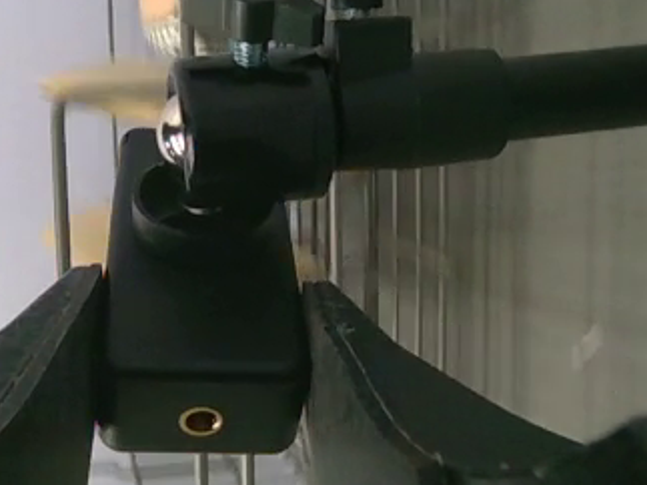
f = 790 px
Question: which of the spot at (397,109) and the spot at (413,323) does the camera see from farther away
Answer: spot at (413,323)

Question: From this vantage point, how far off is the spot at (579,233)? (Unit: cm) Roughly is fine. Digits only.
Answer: 33

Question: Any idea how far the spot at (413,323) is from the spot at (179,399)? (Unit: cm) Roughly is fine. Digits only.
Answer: 37

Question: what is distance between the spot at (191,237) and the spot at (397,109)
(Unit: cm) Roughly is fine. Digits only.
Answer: 4

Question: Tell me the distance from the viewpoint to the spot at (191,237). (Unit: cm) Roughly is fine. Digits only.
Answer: 14

